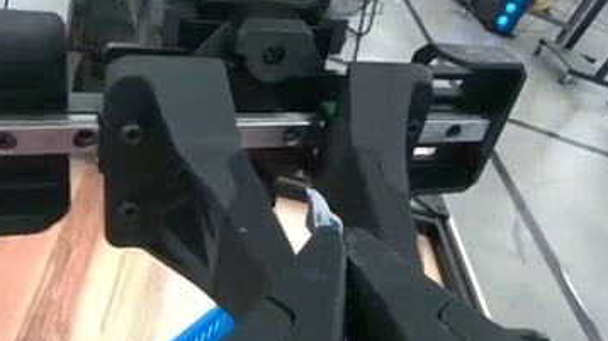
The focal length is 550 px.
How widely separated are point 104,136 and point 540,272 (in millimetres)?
2309

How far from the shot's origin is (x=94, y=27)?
1.392 ft

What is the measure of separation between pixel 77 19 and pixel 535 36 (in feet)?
15.18

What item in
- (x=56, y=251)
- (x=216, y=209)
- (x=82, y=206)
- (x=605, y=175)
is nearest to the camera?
(x=216, y=209)

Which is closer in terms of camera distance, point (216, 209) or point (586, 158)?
point (216, 209)

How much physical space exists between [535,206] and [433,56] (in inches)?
103.04

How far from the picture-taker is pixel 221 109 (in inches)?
5.39

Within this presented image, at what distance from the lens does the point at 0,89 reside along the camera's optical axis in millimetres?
136

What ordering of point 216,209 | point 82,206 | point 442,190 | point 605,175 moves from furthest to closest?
point 605,175 > point 82,206 > point 442,190 > point 216,209

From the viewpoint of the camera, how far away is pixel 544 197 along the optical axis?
2.67 meters

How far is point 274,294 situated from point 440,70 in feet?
0.41

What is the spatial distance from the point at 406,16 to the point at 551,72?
1.21 metres

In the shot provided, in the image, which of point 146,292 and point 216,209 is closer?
point 216,209

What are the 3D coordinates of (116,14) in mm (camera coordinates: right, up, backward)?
(-144, 120, -415)

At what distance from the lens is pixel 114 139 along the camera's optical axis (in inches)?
5.47

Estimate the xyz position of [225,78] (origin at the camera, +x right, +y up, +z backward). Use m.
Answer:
(-0.020, 0.024, -0.141)

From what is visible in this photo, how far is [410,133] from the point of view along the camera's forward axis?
17.0cm

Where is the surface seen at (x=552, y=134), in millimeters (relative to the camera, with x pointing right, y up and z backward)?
(1476, 213, -3295)

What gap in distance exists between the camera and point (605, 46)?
4.42 meters

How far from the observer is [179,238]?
145 millimetres

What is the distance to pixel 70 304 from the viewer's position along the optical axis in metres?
0.38

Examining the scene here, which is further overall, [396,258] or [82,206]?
[82,206]

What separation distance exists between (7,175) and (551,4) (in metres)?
4.91
